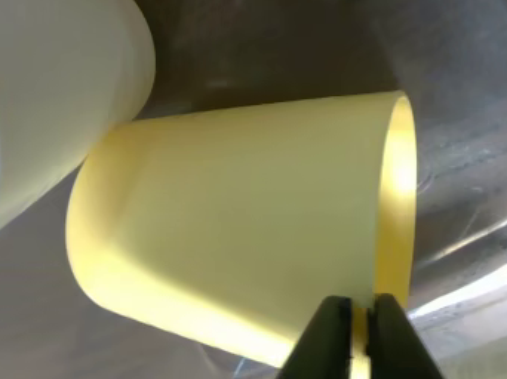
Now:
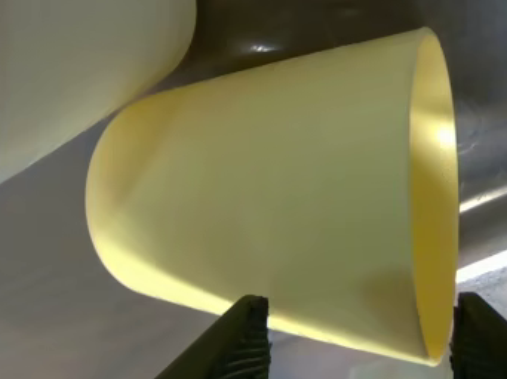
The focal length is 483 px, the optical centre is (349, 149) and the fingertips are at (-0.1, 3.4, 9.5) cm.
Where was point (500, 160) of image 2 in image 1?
[451, 202]
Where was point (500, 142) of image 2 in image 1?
[451, 186]
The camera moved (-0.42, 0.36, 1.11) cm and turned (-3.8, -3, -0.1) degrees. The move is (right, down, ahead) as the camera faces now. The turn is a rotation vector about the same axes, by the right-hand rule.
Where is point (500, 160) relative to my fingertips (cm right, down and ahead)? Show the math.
In image 1: (451, 202)
Lens distortion: small
With the camera's turn undone = (451, 202) rotated by (3.8, 3, 0.1) degrees = (477, 170)
Shift in x = 477 - 500 = -23 px
Pixels from centre = 477 - 349 = 128 px
Depth = (focal length · move right - pixels from centre · move ahead) / shift = (483 · (-0.42) - 128 · 1.11) / (-23) = (-202.86 - 142.08) / (-23) = -344.94 / (-23) = 15.0 cm
Right of the camera = (x - centre x) · depth / focal length = (500 - 349) · 15.0 / 483 = 4.7 cm
Down from the camera = (y - centre y) · depth / focal length = (160 - 149) · 15.0 / 483 = 0.3 cm
From the fingertips = (right, down, depth) - fingertips = (4.7, 0.3, 15.0) - (-0.1, 3.4, 9.5) = (4.8, -3.1, 5.5) cm
Would closing now pinch that exact spot? no
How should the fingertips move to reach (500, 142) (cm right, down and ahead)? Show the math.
In image 1: (451, 186)
Lens distortion: small
With the camera's turn undone = (451, 186) rotated by (3.8, 3, 0.1) degrees = (477, 154)
Shift in x = 477 - 500 = -23 px
Pixels from centre = 477 - 349 = 128 px
Depth = (focal length · move right - pixels from centre · move ahead) / shift = (483 · (-0.42) - 128 · 1.11) / (-23) = (-202.86 - 142.08) / (-23) = -344.94 / (-23) = 15.0 cm
Right of the camera = (x - centre x) · depth / focal length = (500 - 349) · 15.0 / 483 = 4.7 cm
Down from the camera = (y - centre y) · depth / focal length = (142 - 149) · 15.0 / 483 = -0.2 cm
From the fingertips = (right, down, depth) - fingertips = (4.7, -0.2, 15.0) - (-0.1, 3.4, 9.5) = (4.8, -3.6, 5.5) cm
Would closing now pinch that exact spot? no
